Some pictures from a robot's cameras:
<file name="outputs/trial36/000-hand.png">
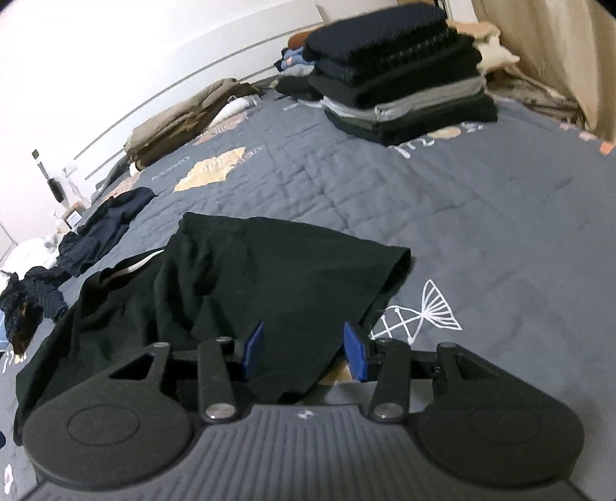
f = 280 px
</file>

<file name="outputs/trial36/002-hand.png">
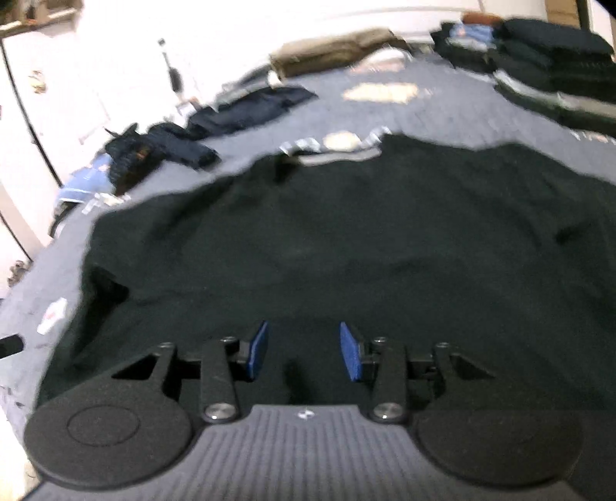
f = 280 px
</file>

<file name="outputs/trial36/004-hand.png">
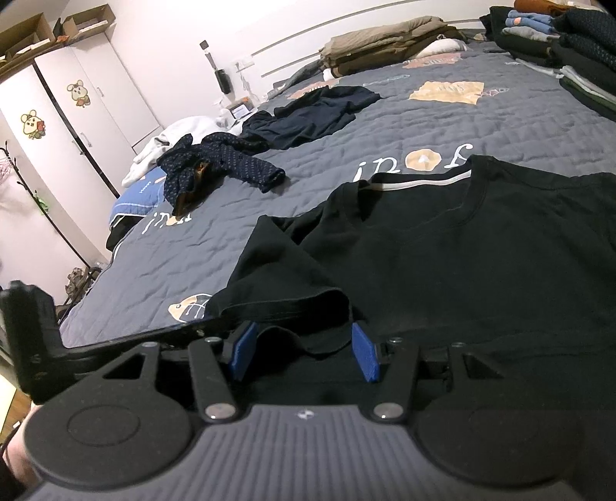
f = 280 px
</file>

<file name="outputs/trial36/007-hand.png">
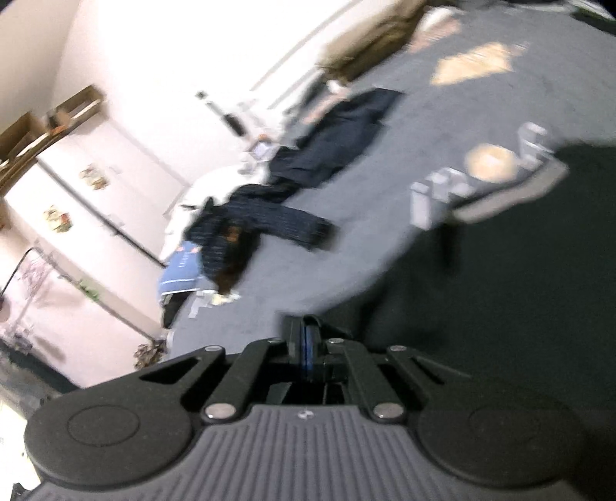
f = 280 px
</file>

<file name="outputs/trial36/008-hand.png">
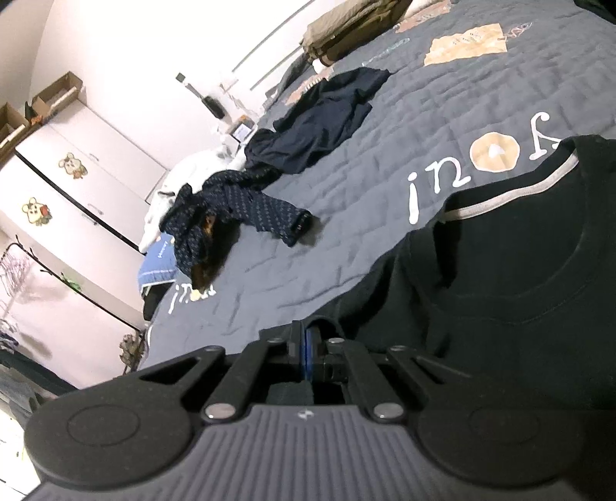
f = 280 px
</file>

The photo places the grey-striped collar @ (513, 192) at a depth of 0.193 m.
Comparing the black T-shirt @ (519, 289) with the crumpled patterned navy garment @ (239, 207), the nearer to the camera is the black T-shirt.
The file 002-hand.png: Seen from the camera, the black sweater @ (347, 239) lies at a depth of 0.257 m.
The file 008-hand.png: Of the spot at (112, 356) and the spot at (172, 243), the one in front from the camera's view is the spot at (172, 243).
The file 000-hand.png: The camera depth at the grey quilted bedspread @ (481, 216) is 0.255 m.
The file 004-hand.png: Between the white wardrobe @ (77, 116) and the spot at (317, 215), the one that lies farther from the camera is the white wardrobe @ (77, 116).
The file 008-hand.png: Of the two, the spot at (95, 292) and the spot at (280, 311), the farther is the spot at (95, 292).
